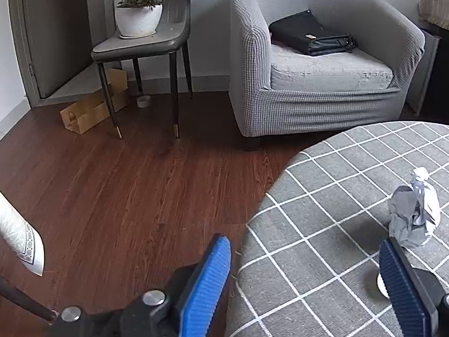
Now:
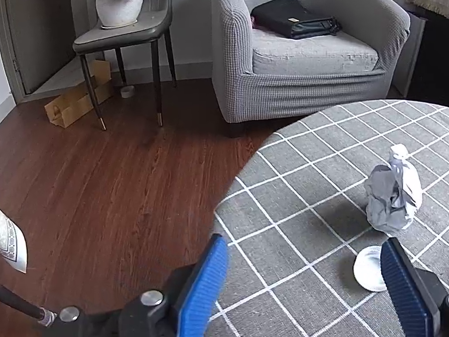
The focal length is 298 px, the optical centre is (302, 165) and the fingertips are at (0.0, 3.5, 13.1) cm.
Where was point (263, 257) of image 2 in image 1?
[295, 269]
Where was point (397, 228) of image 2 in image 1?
[417, 244]
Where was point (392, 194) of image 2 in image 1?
[414, 213]
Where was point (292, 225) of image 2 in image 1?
[321, 240]
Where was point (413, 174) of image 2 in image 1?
[433, 194]
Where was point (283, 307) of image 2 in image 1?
[314, 314]
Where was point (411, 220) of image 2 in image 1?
[429, 236]
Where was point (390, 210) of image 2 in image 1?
[411, 227]
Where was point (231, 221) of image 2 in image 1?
[265, 235]
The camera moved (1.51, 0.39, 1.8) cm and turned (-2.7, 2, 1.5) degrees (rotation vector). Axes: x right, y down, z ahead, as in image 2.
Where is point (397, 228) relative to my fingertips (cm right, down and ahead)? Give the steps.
In image 1: (417, 244)
Lens distortion: too large to triangulate
Estimated depth ≈ 20.0 cm
Right of the camera ≈ 6.7 cm
Down from the camera ≈ 4.5 cm
From the fingertips = (right, down, depth) - fingertips = (6.7, 4.5, 20.0) - (0.0, 3.5, 13.1) = (6.7, 1.0, 6.9) cm
If I closed now, would that point be between the fingertips? no
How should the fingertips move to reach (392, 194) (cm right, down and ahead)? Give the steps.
In image 1: (414, 213)
Lens distortion: too large to triangulate
Estimated depth ≈ 18.8 cm
Right of the camera ≈ 5.9 cm
Down from the camera ≈ 1.9 cm
From the fingertips = (right, down, depth) - fingertips = (5.9, 1.9, 18.8) - (0.0, 3.5, 13.1) = (5.9, -1.6, 5.7) cm
If I closed now, would that point be between the fingertips? no
